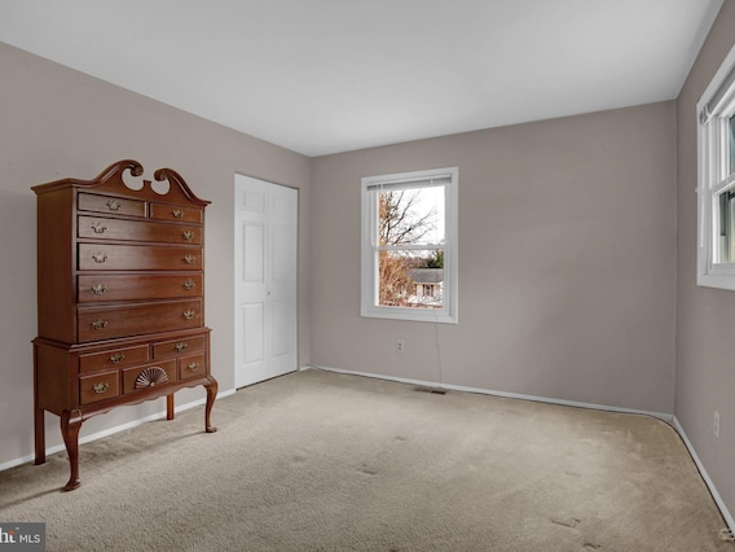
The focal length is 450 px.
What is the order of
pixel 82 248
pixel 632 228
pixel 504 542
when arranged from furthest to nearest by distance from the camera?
pixel 632 228 → pixel 82 248 → pixel 504 542

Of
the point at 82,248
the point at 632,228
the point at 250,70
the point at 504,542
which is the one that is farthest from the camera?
the point at 632,228

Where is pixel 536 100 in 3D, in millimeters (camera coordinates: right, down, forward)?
(1305, -1353, 3447)

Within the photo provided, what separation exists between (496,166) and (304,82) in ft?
6.27

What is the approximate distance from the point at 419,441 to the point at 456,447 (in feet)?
0.82

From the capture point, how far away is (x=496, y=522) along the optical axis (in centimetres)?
205

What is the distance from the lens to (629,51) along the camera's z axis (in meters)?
2.68

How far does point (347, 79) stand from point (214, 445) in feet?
8.59

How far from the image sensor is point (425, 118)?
3.87m

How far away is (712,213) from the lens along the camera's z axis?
101 inches

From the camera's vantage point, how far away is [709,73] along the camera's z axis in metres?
2.46

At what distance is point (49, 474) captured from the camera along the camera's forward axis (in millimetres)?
2533

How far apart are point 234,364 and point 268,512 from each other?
2.22m

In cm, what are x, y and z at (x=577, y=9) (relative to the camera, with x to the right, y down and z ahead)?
(107, -135, 226)

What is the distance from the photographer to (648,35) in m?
2.51

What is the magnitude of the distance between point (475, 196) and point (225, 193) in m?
2.30

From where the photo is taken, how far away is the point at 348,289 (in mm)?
4919

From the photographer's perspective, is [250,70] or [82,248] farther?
[250,70]

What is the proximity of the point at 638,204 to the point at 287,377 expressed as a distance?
142 inches

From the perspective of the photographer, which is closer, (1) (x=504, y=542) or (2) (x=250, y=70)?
(1) (x=504, y=542)

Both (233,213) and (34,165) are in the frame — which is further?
(233,213)

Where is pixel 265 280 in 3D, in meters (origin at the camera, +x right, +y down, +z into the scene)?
(-1.04, 0.05, 4.59)

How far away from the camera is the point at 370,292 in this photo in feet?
15.8
